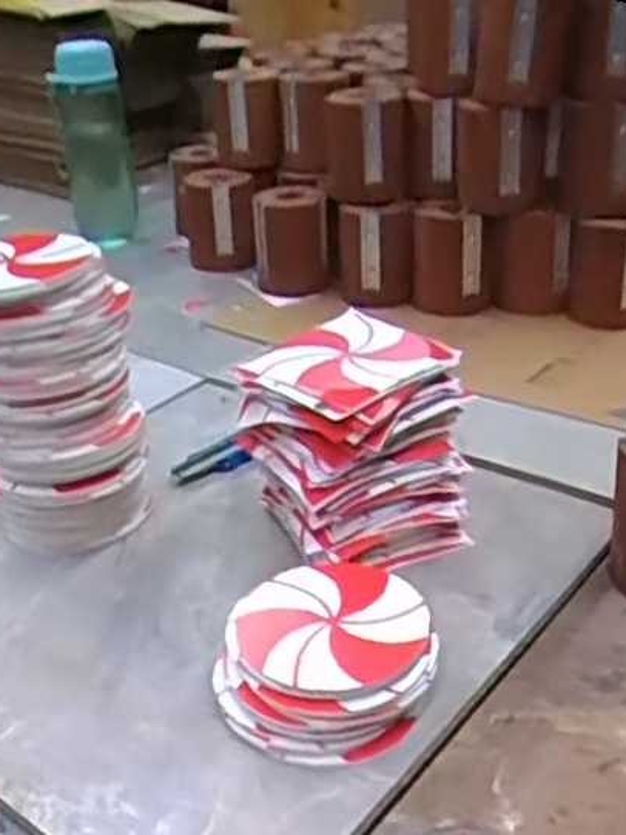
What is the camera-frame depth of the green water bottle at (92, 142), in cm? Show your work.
Edges: (76, 39), (114, 247)
Physical size across the view ≈ 25.7 cm
Apparent size = √((114 − 76)² + (247 − 39)²) = 211 px
Focal length ≈ 990 px
Distance from the camera = focal length × physical size / apparent size = 990 × 25.7 / 211 = 120.6 cm
